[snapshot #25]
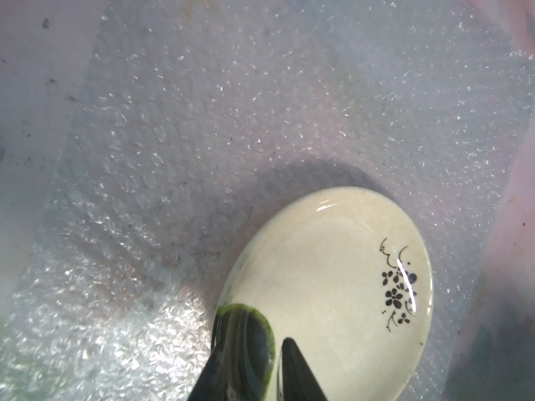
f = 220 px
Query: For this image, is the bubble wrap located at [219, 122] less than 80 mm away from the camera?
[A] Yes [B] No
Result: B
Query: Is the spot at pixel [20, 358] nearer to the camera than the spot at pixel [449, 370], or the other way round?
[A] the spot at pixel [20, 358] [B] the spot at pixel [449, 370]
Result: A
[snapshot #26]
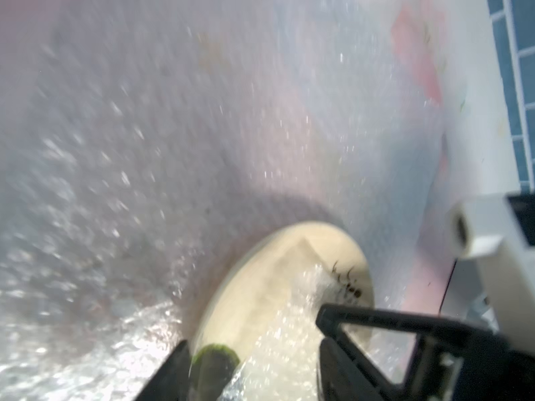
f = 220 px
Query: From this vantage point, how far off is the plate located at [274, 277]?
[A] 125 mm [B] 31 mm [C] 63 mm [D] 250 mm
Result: A
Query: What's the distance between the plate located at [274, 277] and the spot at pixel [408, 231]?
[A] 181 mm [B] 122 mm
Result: A
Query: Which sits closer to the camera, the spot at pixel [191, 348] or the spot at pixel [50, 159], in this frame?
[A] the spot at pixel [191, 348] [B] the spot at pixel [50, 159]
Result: B
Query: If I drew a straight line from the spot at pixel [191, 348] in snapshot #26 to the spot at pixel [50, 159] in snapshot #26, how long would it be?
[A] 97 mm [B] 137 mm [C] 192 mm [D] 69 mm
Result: A
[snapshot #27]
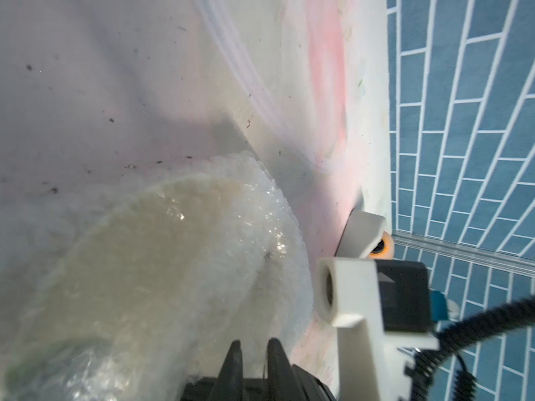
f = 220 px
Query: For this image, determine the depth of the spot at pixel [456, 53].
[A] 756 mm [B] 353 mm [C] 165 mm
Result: B
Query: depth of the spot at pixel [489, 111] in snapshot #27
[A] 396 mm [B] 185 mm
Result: A
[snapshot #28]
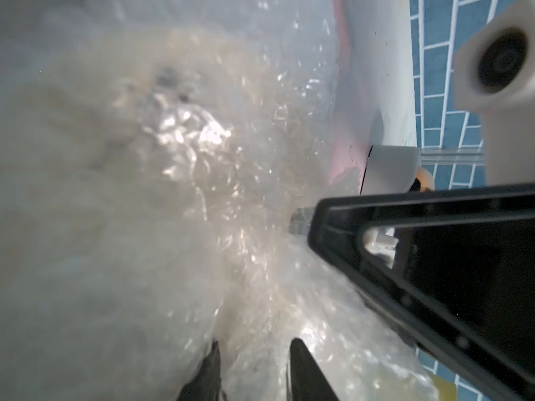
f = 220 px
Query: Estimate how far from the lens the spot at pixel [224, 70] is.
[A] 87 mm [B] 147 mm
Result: A
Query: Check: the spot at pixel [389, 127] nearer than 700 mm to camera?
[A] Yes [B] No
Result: A
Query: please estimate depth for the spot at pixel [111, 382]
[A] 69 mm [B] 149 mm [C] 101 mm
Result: A
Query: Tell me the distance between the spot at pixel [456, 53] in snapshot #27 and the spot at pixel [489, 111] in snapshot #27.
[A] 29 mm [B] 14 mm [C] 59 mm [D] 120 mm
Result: D
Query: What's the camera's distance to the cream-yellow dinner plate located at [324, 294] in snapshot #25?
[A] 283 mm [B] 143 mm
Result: B
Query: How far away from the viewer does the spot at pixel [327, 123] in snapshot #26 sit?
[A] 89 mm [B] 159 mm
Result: B
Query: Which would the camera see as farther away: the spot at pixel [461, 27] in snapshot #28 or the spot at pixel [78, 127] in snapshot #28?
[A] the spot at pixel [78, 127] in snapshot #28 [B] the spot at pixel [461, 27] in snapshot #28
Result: B
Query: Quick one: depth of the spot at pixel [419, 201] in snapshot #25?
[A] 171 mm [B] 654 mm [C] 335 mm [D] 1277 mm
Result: A
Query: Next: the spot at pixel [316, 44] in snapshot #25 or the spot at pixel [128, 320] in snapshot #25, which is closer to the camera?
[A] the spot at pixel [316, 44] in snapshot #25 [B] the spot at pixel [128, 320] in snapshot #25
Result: B
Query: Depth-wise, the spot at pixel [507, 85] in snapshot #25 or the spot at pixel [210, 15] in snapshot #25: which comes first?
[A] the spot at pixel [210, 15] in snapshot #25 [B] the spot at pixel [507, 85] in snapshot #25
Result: A
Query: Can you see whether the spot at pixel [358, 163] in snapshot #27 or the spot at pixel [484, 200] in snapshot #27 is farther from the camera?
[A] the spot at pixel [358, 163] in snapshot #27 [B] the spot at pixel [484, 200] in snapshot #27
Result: B
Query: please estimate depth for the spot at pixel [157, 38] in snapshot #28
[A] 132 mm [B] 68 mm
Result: B
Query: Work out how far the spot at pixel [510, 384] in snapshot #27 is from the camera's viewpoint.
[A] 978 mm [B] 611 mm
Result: B
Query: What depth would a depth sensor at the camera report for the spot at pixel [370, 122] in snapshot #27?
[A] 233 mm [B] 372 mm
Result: B
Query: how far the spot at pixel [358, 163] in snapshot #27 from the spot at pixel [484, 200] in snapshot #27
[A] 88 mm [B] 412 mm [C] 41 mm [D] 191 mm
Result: B
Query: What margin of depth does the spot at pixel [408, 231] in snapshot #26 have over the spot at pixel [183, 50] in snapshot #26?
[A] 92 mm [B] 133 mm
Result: B
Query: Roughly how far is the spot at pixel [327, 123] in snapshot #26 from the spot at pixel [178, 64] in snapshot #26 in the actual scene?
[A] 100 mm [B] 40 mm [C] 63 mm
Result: A
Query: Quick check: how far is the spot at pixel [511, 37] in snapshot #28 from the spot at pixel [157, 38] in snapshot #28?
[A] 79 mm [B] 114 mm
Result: B
